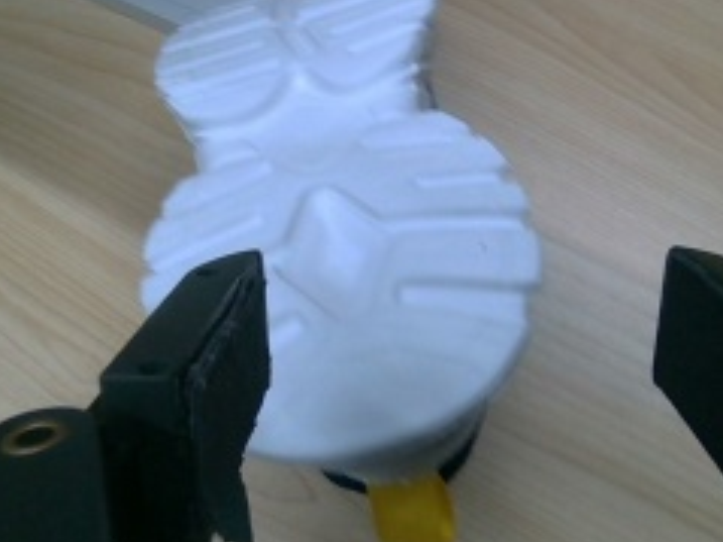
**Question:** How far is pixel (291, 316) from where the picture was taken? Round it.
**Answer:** Pixel (291, 316) appears at a camera distance of 0.14 m.

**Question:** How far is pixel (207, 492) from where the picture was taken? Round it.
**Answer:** Pixel (207, 492) appears at a camera distance of 0.07 m.

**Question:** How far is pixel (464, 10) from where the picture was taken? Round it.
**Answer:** Pixel (464, 10) appears at a camera distance of 0.30 m.

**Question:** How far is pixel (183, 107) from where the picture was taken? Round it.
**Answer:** Pixel (183, 107) appears at a camera distance of 0.20 m.

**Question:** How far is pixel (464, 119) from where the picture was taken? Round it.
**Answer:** Pixel (464, 119) appears at a camera distance of 0.28 m.

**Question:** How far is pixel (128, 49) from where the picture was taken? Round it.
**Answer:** Pixel (128, 49) appears at a camera distance of 0.30 m.

